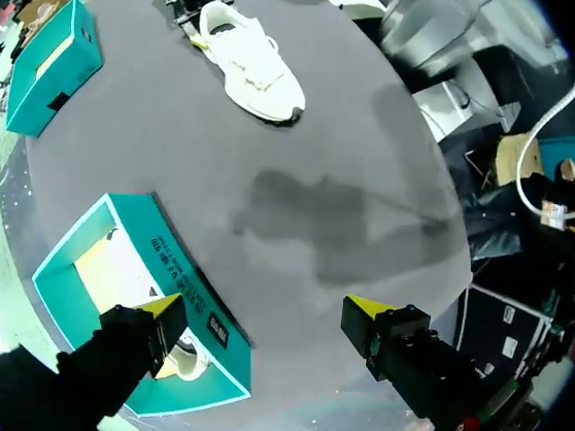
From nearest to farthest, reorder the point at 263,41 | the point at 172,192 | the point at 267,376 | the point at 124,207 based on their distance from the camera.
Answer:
the point at 124,207, the point at 263,41, the point at 172,192, the point at 267,376

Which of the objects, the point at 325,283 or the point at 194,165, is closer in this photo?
the point at 194,165

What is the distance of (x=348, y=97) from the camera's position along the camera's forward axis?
0.392m

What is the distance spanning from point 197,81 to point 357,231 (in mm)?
433

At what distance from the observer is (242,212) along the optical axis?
1.232 feet

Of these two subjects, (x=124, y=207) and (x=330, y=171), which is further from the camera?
(x=330, y=171)

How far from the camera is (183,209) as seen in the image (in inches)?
14.11

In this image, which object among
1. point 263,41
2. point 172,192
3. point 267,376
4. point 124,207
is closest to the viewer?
point 124,207

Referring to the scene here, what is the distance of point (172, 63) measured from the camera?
1.090 feet

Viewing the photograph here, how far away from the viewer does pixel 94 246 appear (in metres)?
0.321

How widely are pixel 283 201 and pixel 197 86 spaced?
0.940 ft

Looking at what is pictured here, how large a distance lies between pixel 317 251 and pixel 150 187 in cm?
33.5

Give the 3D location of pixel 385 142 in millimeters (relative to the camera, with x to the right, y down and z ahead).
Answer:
(208, -152, 409)

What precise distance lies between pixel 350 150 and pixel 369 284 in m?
0.276

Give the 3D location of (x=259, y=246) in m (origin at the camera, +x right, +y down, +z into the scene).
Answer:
(-0.050, 0.056, 0.384)

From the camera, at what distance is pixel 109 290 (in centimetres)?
33.0

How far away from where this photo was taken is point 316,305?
0.409 meters

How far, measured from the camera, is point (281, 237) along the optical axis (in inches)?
15.30

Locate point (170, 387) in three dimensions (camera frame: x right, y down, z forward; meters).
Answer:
(-0.255, 0.385, 0.321)

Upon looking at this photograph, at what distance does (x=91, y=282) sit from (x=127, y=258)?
0.668 feet

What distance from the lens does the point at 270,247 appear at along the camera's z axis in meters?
0.387

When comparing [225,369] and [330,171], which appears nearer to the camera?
[225,369]

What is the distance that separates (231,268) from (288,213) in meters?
0.142
